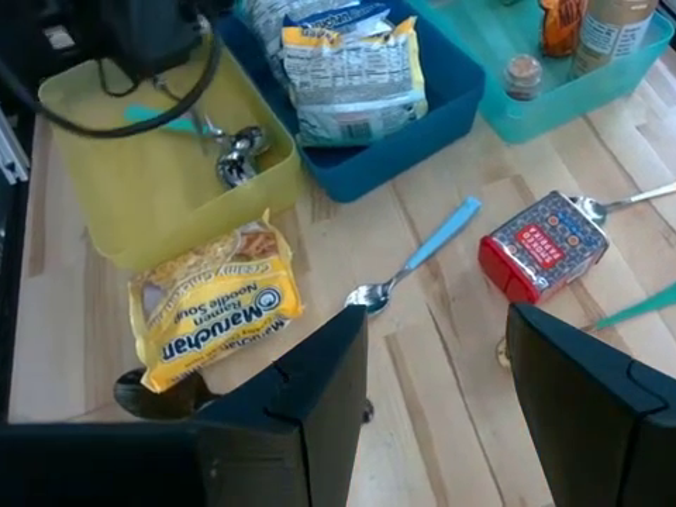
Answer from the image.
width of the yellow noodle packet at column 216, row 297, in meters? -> The yellow noodle packet at column 216, row 297: about 0.133 meters.
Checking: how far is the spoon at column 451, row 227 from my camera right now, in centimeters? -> Around 41.2 centimeters.
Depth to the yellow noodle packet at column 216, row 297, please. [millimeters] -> Roughly 363 millimeters from the viewpoint.
